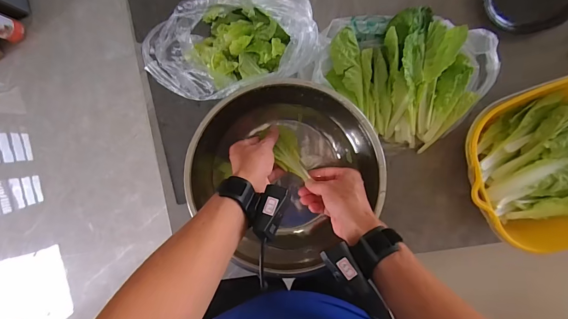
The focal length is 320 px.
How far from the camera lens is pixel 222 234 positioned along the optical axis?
37.0cm

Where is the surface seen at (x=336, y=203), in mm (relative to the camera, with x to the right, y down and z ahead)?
(72, 62, 457)

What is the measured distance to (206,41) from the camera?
54.9 centimetres

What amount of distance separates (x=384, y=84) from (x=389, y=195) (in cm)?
18.9

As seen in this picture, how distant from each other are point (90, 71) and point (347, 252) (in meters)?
1.300

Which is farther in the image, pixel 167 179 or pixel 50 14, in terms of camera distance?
pixel 50 14

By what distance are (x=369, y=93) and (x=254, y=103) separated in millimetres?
191

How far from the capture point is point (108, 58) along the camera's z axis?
129.2 cm

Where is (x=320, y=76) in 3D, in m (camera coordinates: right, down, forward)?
(0.058, -0.136, 0.533)

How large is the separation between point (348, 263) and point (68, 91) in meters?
1.358

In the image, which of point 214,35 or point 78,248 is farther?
point 78,248

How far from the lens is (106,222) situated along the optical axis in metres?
1.334

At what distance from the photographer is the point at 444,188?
0.572m

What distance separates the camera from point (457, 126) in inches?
21.87

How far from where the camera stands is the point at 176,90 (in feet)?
1.801

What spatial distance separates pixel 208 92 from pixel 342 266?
329 millimetres

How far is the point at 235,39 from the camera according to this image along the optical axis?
0.518 m

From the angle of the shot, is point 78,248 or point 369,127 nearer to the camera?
point 369,127

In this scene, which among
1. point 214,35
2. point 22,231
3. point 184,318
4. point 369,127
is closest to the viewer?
point 184,318

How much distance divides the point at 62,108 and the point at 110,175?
36.1cm

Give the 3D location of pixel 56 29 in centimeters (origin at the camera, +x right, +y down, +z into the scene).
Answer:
(-100.6, -57.4, 134.0)

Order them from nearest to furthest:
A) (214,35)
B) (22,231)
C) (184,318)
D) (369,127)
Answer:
1. (184,318)
2. (369,127)
3. (214,35)
4. (22,231)

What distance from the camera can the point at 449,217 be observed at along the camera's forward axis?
577mm
